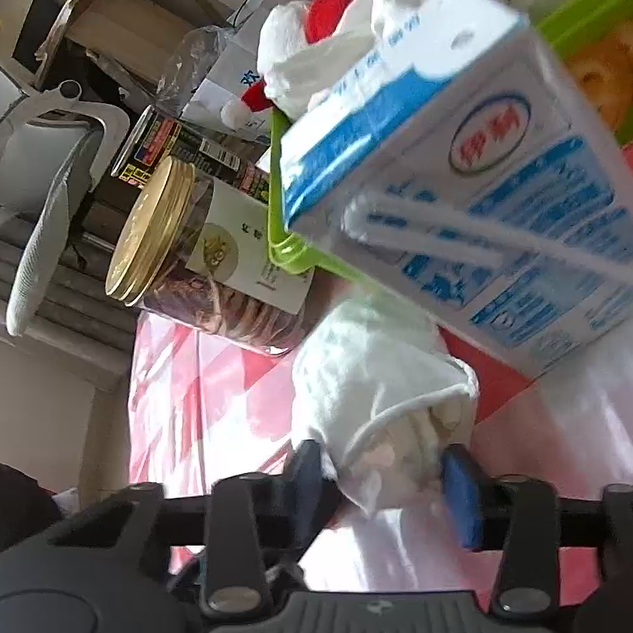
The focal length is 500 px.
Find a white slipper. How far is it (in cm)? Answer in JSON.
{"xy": [380, 395], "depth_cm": 13.9}
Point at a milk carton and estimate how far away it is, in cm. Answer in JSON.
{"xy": [481, 198], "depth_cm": 9.9}
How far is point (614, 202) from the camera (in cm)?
10.5
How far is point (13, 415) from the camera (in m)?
1.273
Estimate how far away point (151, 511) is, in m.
0.078
